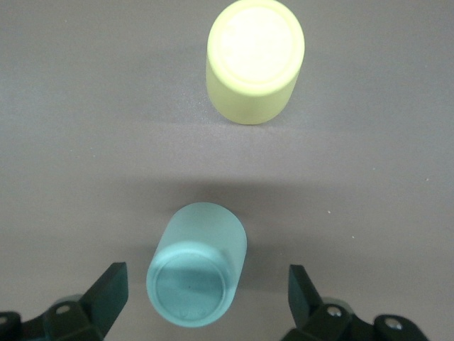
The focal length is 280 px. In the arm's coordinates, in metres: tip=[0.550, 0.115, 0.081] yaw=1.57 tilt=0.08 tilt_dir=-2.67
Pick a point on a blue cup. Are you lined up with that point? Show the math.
Blue cup: at (194, 270)
Going straight down, the gripper lands at: (210, 270)
Gap right in the picture ≈ -0.010 m
Gap up in the picture ≈ 0.001 m
Picture right, in the arm's axes = (cos(yaw), sin(yaw)) = (cos(1.57), sin(1.57)) = (0.001, 1.000)
Picture up, in the arm's axes = (-sin(yaw), cos(yaw)) = (-1.000, 0.001)
Move = gap right × picture right + gap up × picture up = -0.010 × (0.001, 1.000) + 0.001 × (-1.000, 0.001) = (-0.001, -0.010) m
Target = tip + move = (0.550, 0.115) + (-0.001, -0.010) = (0.549, 0.105) m
Distance to move = √((-0.001)² + (-0.010)²) = 0.010 m
Lined up (within 0.02 m)? 0.010 < 0.02, so yes
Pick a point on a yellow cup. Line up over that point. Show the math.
Yellow cup: at (256, 39)
Going straight down, the gripper lands at: (210, 270)
Gap right in the picture ≈ 0.028 m
Gap up in the picture ≈ 0.136 m
Picture right, in the arm's axes = (cos(yaw), sin(yaw)) = (cos(1.57), sin(1.57)) = (0.001, 1.000)
Picture up, in the arm's axes = (-sin(yaw), cos(yaw)) = (-1.000, 0.001)
Move = gap right × picture right + gap up × picture up = 0.028 × (0.001, 1.000) + 0.136 × (-1.000, 0.001) = (-0.136, 0.028) m
Target = tip + move = (0.550, 0.115) + (-0.136, 0.028) = (0.414, 0.143) m
Distance to move = √((-0.136)² + 0.028²) = 0.139 m
Lined up before the move (within 0.02 m)? 0.139 ≥ 0.02, so no
